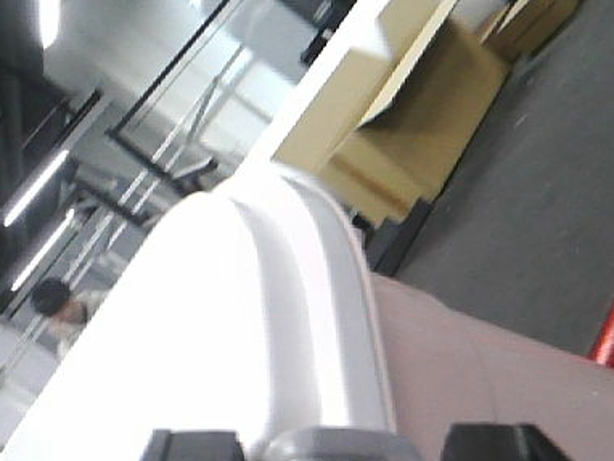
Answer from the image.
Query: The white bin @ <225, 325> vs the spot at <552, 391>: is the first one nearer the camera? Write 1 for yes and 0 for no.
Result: 1
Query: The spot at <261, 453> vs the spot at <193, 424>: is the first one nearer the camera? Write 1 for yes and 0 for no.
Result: 1
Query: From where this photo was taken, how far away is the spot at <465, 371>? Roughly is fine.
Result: 182 millimeters
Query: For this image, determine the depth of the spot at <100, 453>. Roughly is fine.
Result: 201 millimeters
